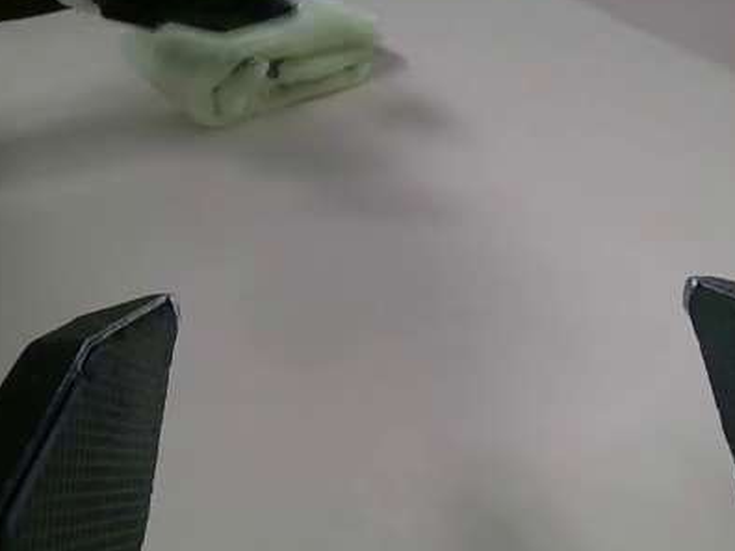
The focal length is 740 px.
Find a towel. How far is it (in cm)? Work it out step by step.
Location: (227, 76)
Edge pixels: (152, 85), (378, 30)
Size in pixels = sqrt((378 - 152)^2 + (85 - 30)^2) = 233 px
Actual size ≈ 14.9 cm
Distance = focal length * actual size / size in pixels = 740 * 14.9 / 233 = 47.3 cm
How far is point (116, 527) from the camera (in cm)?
7.5
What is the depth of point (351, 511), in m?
0.226
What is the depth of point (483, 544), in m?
0.213
